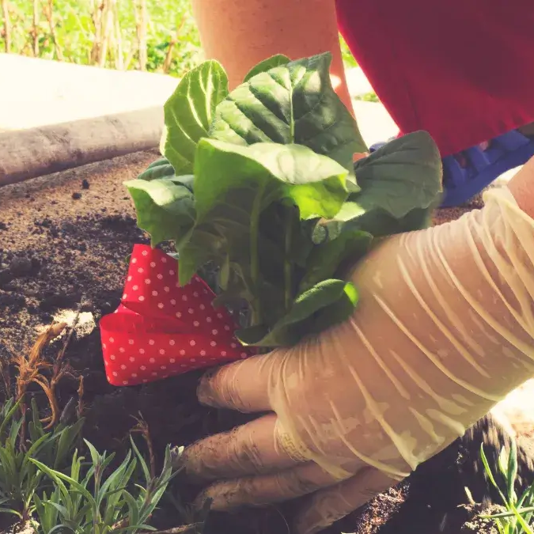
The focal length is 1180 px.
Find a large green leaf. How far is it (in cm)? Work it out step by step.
Pixel: (250, 196)
Edge pixels: (176, 247), (328, 157)
Size in pixels = √((328 - 176)² + (247 - 157)²) = 177 px
Real size ≈ 7.5 cm
Depth = focal length × real size / size in pixels = 1180 × 7.5 / 177 = 50.0 cm
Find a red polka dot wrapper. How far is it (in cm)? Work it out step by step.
Pixel: (164, 325)
Edge pixels: (105, 316), (248, 351)
Size in pixels = √((248 - 105)² + (351 - 316)²) = 147 px
Real size ≈ 7.4 cm
Depth = focal length × real size / size in pixels = 1180 × 7.4 / 147 = 59.4 cm
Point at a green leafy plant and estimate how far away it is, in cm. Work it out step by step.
Pixel: (278, 193)
Edge pixels: (164, 133), (421, 227)
Size in pixels = √((421 - 164)² + (227 - 133)²) = 274 px
Real size ≈ 12.3 cm
Depth = focal length × real size / size in pixels = 1180 × 12.3 / 274 = 53.0 cm
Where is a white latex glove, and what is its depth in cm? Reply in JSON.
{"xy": [397, 364], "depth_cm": 52.6}
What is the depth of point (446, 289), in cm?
51.6
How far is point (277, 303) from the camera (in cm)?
55.3
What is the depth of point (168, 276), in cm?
59.0
